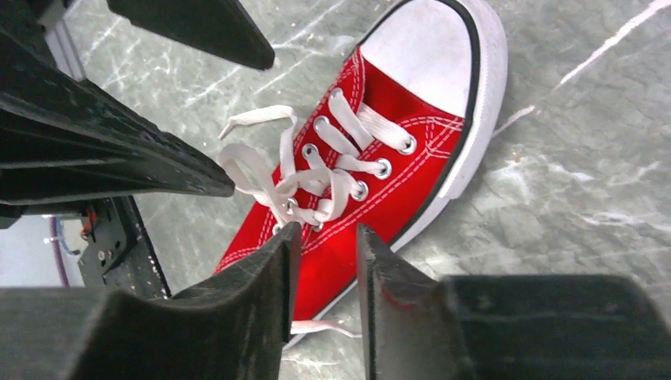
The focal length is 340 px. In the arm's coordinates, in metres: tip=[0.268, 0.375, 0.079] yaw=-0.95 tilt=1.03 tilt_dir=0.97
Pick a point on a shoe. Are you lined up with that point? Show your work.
Shoe: at (380, 157)
Spot straight below the gripper: (354, 229)
Gap right in the image ≈ 0.014 m
Gap up in the image ≈ 0.035 m
Image right, in the arm's axes = (cos(yaw), sin(yaw)) = (cos(-0.95), sin(-0.95)) = (0.582, -0.813)
Image up, in the arm's axes = (-sin(yaw), cos(yaw)) = (0.813, 0.582)
Move = gap right × image right + gap up × image up = 0.014 × (0.582, -0.813) + 0.035 × (0.813, 0.582) = (0.037, 0.009) m
Goal = tip + move = (0.268, 0.375) + (0.037, 0.009) = (0.305, 0.384) m
Distance to move = √(0.037² + 0.009²) = 0.038 m
Lined up (within 0.02 m)? 0.038 ≥ 0.02, so no
